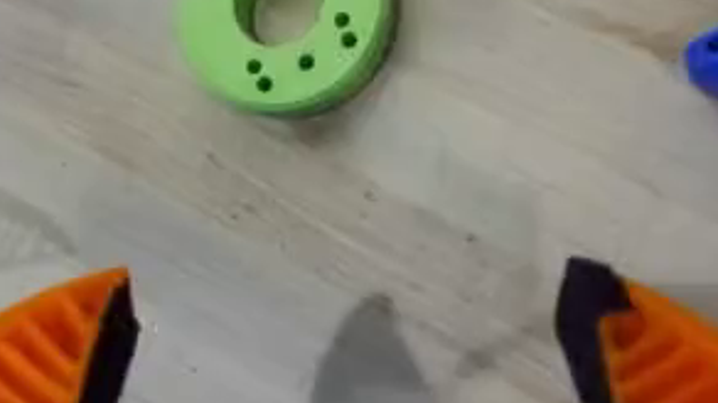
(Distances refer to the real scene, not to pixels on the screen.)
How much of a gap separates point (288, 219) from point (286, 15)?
86mm

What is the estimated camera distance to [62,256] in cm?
39.3

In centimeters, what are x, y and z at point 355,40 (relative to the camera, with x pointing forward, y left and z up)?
(36.0, 0.2, 6.3)

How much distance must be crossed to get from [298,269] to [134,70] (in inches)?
4.59

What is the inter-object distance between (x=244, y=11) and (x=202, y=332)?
0.445ft

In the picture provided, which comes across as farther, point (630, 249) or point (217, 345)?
point (217, 345)

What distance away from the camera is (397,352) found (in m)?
0.357

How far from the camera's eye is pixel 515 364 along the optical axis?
34.7 centimetres

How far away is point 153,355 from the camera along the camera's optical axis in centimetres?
37.9

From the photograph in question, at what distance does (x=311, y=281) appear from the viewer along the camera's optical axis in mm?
368

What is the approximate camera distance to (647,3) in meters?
0.353

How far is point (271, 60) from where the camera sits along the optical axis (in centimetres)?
36.2

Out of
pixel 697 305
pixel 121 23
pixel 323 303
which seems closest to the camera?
pixel 697 305

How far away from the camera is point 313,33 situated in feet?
1.180

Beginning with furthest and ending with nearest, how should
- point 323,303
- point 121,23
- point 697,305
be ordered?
point 121,23
point 323,303
point 697,305

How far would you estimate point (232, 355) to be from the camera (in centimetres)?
37.1

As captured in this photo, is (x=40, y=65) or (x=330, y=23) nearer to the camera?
(x=330, y=23)

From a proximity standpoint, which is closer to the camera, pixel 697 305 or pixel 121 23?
pixel 697 305

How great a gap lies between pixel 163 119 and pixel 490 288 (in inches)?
6.21

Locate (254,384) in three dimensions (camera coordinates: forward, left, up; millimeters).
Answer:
(367, 43, -76)

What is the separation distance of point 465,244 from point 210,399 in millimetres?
124

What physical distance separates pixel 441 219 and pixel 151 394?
0.471 feet

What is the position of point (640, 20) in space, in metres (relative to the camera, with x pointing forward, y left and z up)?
(0.353, -0.107, 0.069)
